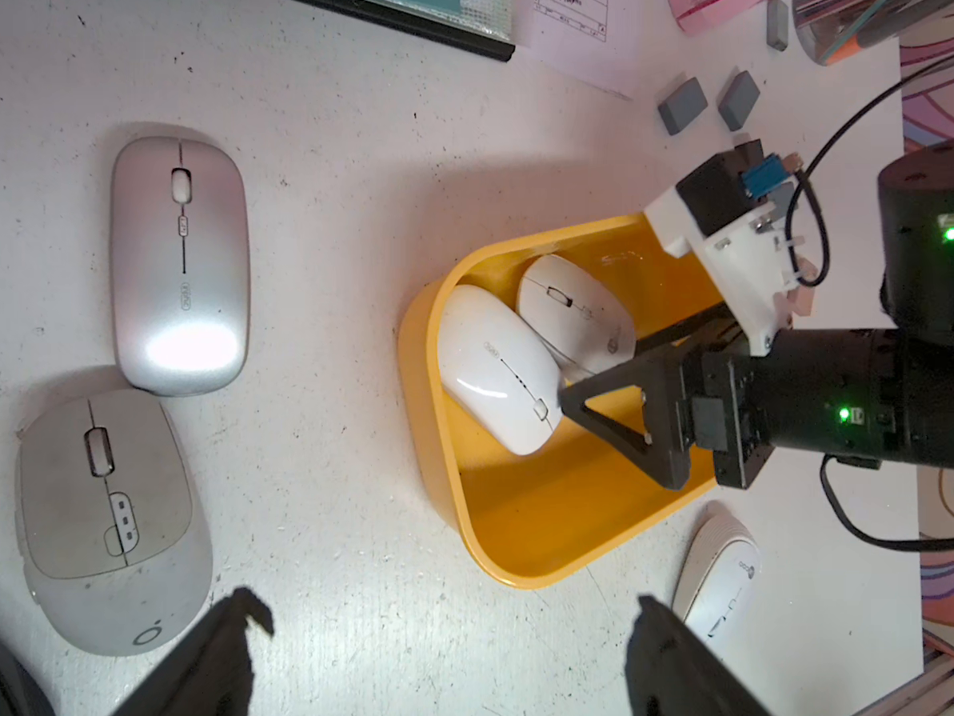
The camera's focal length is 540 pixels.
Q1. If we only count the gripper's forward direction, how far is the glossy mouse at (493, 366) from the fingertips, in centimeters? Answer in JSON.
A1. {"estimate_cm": 19.8}

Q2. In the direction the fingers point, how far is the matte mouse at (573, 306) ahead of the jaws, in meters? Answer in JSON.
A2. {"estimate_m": 0.245}

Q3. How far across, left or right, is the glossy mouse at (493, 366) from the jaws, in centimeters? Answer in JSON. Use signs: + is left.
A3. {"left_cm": -3.1}

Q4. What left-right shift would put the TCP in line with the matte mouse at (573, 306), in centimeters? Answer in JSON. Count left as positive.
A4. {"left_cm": -8.5}

